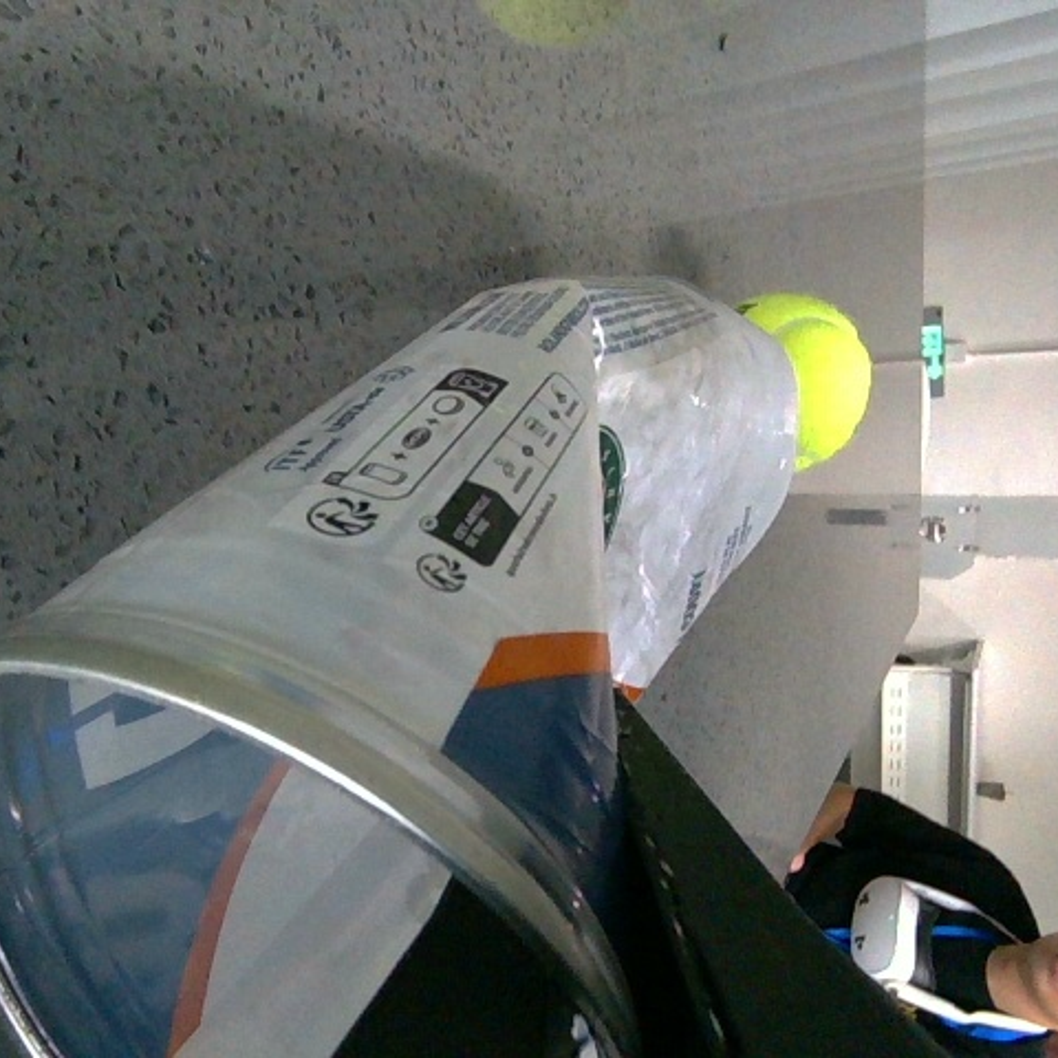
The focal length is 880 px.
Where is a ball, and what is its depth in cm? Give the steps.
Pixel: (818, 336)
Edge pixels: (789, 293), (845, 444)
Span in the image = √((845 - 789)² + (444 - 293)²) = 161 px
True span ≈ 6.0 cm
Distance from the camera = focal length × true span / span in the image = 880 × 6.0 / 161 = 32.8 cm
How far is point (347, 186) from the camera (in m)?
0.181
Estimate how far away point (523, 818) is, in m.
0.068
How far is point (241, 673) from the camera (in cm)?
6.5
